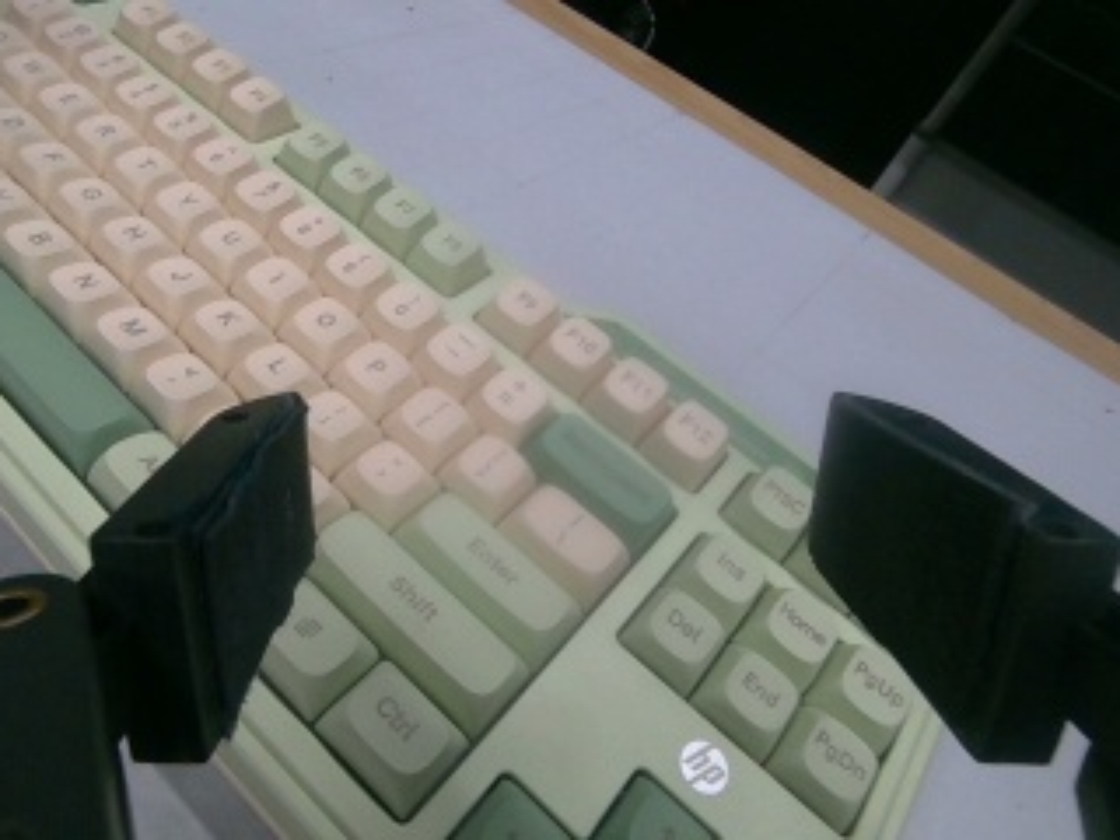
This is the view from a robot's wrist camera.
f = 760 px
If the green space bar seen at (x=85, y=414) is towed to the left on screen, is it being pulled toward the Ctrl key seen at (x=397, y=743)? -> No
Working left-to-right across the frame, which of the Ctrl key seen at (x=397, y=743) and the green space bar seen at (x=85, y=414) gets handled last, the Ctrl key seen at (x=397, y=743) or the green space bar seen at (x=85, y=414)? -> The Ctrl key
